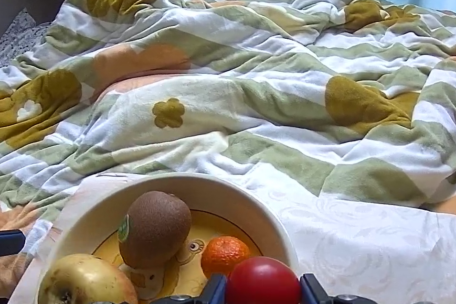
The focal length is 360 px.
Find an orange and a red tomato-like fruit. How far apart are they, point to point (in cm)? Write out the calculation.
Orange: at (222, 254), depth ≈ 23.2 cm
Red tomato-like fruit: at (262, 288), depth ≈ 13.0 cm
Gap in the image plane ≈ 2.6 cm
Depth gap = 23.2 - 13.0 = 10.2 cm
Distance = √(gap in the image plane² + depth gap²) = √(2.6² + 10.2²) = 10.5 cm
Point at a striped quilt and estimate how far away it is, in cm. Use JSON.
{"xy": [360, 98], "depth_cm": 59.6}
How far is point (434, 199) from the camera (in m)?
0.479
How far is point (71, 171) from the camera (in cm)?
62.0
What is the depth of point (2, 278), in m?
0.518
